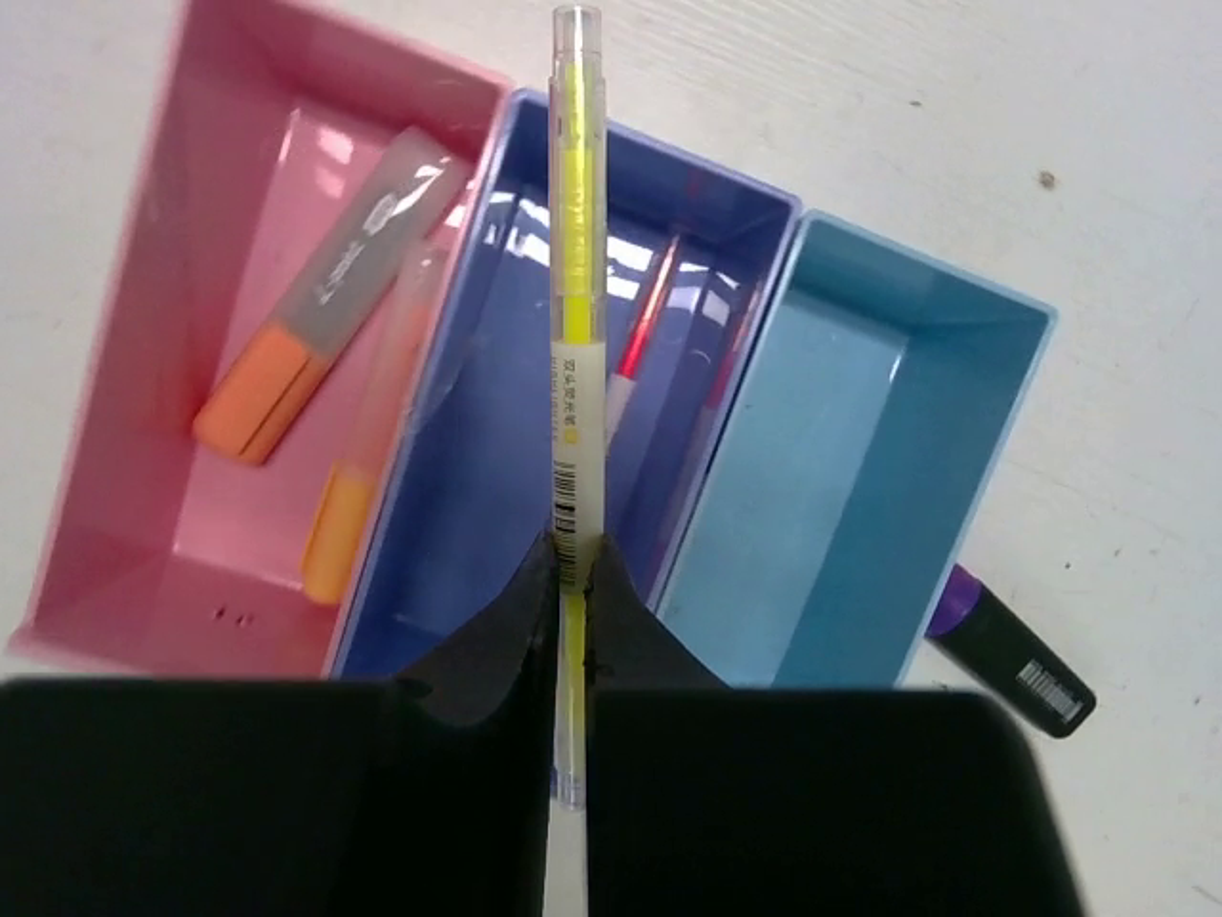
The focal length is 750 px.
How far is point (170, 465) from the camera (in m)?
0.229
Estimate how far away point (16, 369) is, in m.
0.237
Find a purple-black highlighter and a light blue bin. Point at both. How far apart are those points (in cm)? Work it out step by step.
Purple-black highlighter: pixel (982, 635), depth ≈ 27.1 cm
Light blue bin: pixel (892, 362), depth ≈ 26.3 cm
Gap in the image plane ≈ 10.5 cm
Depth gap = 27.1 - 26.3 = 0.8 cm
Straight-line distance = √(gap in the image plane² + depth gap²) = √(10.5² + 0.8²) = 10.5 cm
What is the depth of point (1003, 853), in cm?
2.9
